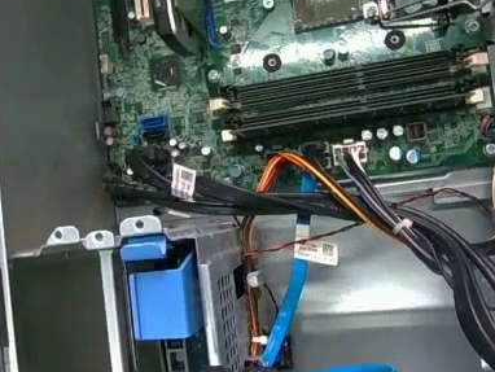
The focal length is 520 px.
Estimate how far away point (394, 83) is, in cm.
30.3
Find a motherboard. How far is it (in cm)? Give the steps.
Location: (297, 12)
Endpoints: (96, 33), (487, 22)
Size in pixels = sqrt((487 - 96)^2 + (33 - 22)^2) = 391 px
Real size ≈ 25.2 cm
Depth = focal length * real size / size in pixels = 520 * 25.2 / 391 = 33.5 cm
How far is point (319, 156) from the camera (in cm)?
30.2
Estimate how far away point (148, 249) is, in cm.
19.6
